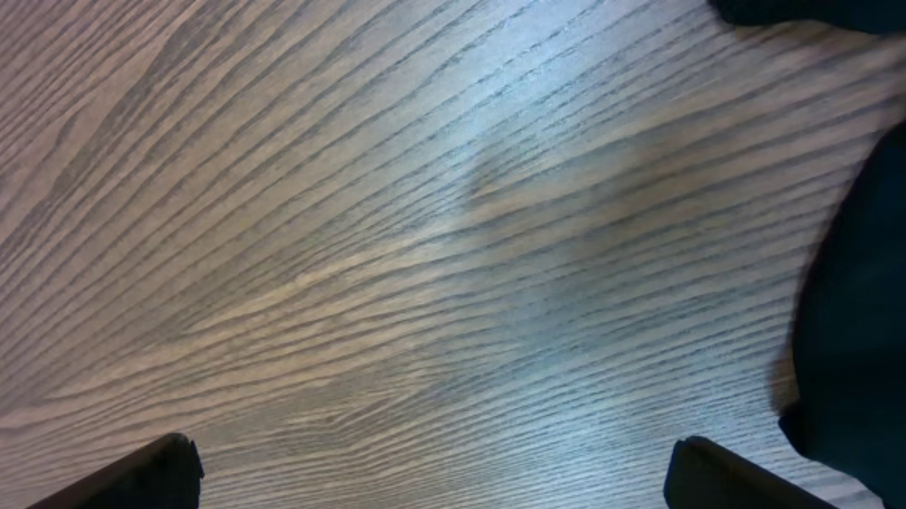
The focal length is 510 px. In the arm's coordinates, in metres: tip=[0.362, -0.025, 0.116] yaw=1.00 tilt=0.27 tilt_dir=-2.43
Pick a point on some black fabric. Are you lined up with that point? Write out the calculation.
Black fabric: pixel (860, 421)
Going straight down, the gripper lands at: (512, 260)
Gap right in the picture ≈ 0.127 m
Gap up in the picture ≈ -0.042 m
Picture right, in the arm's axes = (cos(yaw), sin(yaw)) = (cos(1.00), sin(1.00)) = (0.540, 0.841)
Picture up, in the arm's axes = (-sin(yaw), cos(yaw)) = (-0.841, 0.540)
Move = gap right × picture right + gap up × picture up = 0.127 × (0.540, 0.841) + (-0.042) × (-0.841, 0.540) = (0.104, 0.084) m
New position = tip + move = (0.362, -0.025) + (0.104, 0.084) = (0.466, 0.059) m
Length of the move = √(0.104² + 0.084²) = 0.134 m
Lined up (within 0.02 m)? 0.134 ≥ 0.02, so no
